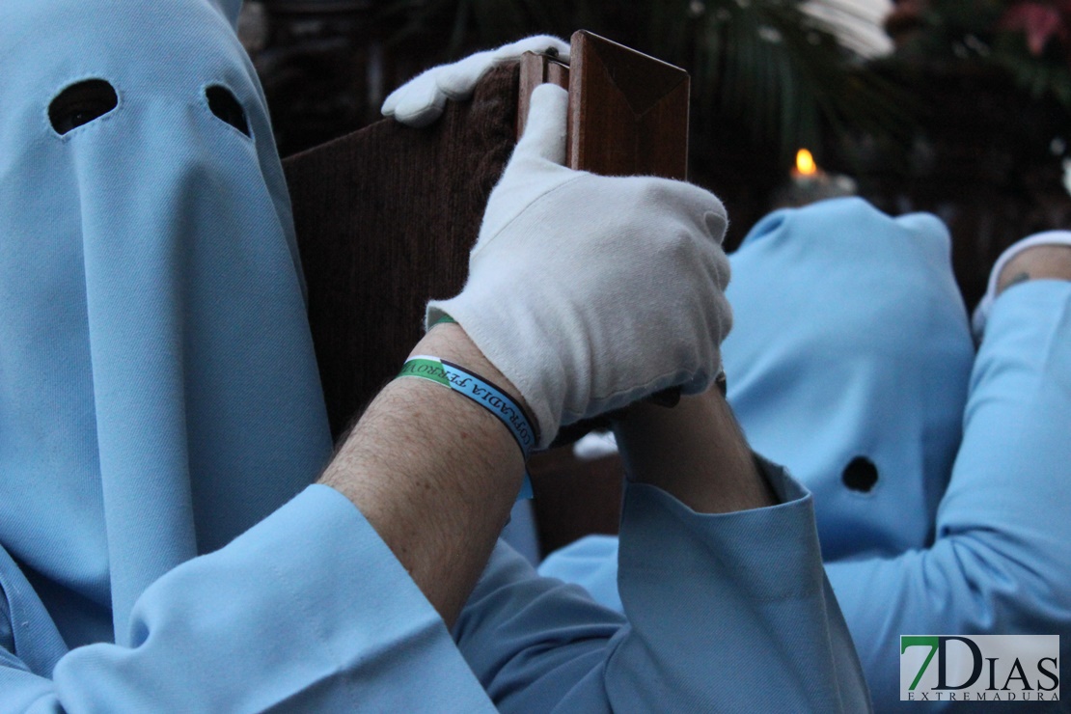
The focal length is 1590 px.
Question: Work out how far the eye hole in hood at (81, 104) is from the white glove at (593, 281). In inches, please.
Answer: ~12.3 in

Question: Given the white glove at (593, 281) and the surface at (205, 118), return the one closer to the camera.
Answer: the white glove at (593, 281)

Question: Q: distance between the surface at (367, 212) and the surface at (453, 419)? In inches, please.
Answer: ~11.5 in

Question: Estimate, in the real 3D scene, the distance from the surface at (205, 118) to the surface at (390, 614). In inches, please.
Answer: ~13.4 in

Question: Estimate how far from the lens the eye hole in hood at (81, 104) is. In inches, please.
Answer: ~34.6 in

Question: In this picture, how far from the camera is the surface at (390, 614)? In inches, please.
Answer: ~28.0 in

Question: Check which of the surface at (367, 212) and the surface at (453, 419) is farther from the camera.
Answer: the surface at (367, 212)

